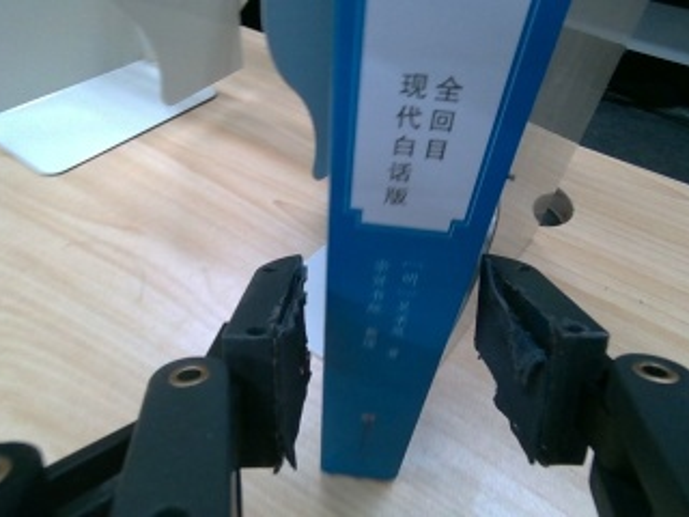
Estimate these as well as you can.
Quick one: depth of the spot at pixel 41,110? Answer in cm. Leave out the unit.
31.7
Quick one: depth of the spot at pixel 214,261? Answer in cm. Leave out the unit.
23.7
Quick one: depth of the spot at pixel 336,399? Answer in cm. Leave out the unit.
13.0
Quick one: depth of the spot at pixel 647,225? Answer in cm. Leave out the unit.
28.0
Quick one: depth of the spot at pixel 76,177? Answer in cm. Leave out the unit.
27.5
